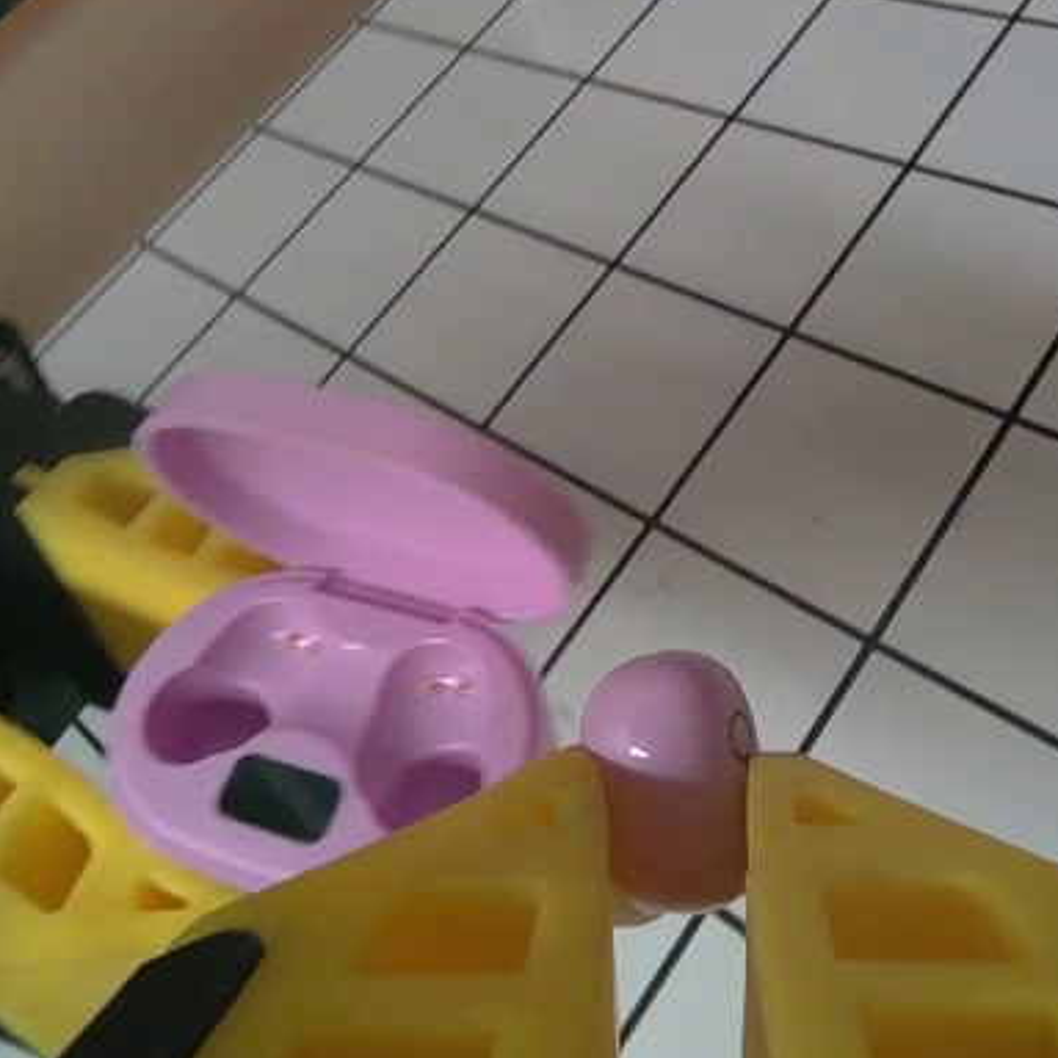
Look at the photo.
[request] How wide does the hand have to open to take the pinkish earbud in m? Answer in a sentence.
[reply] It's about 0.011 metres across.
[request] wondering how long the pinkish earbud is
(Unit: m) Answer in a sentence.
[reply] That's around 0.021 metres.
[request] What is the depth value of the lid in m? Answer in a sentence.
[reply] The depth is 0.139 metres.
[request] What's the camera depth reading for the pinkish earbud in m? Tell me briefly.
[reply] Roughly 0.087 metres.
